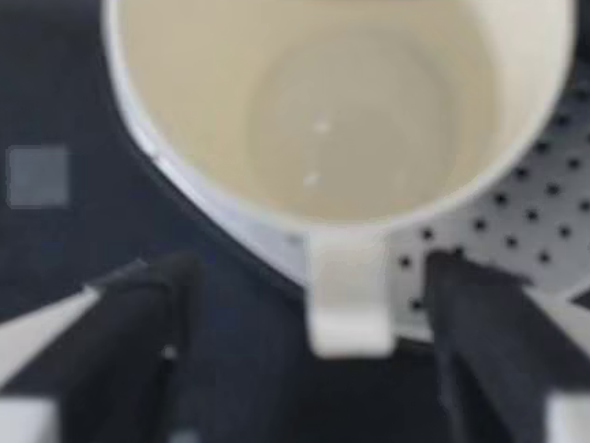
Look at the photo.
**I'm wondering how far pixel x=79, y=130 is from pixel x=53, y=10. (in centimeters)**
roughly 4.0 cm

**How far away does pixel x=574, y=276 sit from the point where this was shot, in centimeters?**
roughly 22.2 cm

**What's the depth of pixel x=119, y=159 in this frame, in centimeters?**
roughly 27.2 cm

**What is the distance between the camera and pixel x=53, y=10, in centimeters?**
roughly 28.0 cm

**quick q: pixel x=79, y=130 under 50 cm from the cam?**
yes

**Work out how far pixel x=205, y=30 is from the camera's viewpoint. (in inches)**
roughly 7.4 in

